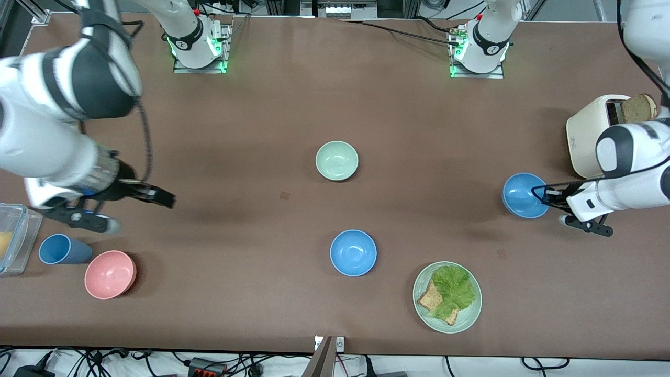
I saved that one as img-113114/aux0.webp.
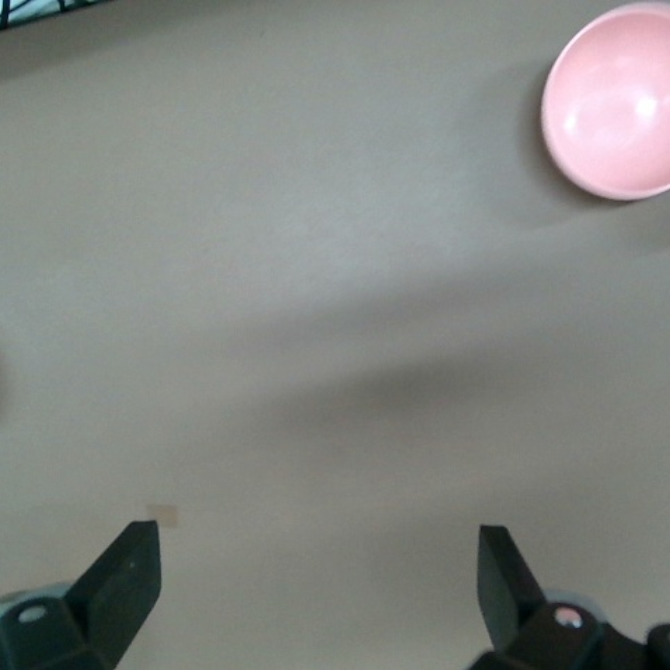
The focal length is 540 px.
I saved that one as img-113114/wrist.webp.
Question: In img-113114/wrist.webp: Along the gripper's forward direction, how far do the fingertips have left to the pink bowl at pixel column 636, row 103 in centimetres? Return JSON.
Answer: {"result_cm": 29.6}

